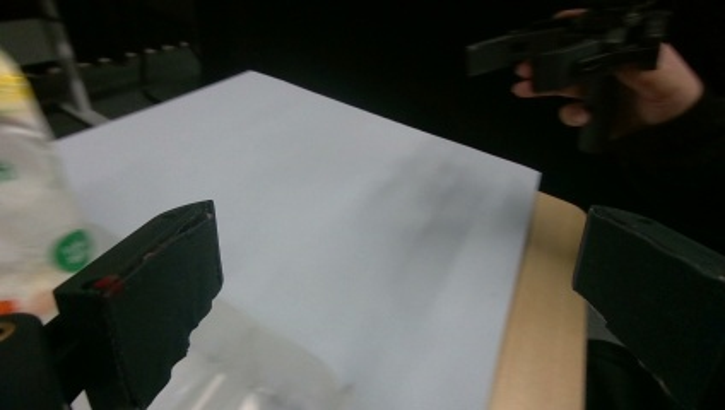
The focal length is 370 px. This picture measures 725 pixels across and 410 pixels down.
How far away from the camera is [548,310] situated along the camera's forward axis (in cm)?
34.8

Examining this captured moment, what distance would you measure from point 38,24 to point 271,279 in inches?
66.29

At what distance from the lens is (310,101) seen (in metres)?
0.590

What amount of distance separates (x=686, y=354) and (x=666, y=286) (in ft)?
0.038

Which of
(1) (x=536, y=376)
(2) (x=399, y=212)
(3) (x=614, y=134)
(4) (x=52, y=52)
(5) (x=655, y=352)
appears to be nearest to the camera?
(5) (x=655, y=352)

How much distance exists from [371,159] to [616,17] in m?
0.285

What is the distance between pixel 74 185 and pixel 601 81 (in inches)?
18.99

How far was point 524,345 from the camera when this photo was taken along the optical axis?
0.313 metres

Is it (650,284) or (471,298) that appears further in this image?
(471,298)

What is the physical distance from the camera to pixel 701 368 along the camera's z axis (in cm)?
6.1

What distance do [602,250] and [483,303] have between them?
258 millimetres

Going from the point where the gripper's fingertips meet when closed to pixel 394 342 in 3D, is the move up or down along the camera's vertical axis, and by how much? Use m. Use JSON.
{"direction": "down", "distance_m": 0.098}

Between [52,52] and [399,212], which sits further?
[52,52]

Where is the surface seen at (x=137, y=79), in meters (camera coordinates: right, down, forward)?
(-1.229, -0.689, 2.024)

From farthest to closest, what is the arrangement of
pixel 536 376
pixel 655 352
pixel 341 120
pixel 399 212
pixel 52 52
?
pixel 52 52, pixel 341 120, pixel 399 212, pixel 536 376, pixel 655 352

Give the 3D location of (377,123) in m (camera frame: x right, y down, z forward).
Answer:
(0.025, -0.123, 0.564)

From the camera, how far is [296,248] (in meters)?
0.340

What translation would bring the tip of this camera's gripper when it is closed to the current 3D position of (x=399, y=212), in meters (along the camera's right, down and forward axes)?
(0.031, 0.002, 0.291)

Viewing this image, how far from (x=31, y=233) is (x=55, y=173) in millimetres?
33

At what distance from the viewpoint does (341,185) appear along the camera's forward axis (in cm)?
42.7

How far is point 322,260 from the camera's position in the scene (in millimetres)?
332

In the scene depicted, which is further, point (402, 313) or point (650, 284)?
point (402, 313)

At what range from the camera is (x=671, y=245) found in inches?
2.67

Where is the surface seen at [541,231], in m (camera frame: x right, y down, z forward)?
(0.216, 0.033, 0.442)

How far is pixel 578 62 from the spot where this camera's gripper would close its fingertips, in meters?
0.190

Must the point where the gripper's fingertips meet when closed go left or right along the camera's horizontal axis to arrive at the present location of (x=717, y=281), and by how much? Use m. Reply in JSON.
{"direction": "right", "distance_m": 0.046}

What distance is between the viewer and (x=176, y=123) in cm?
47.7
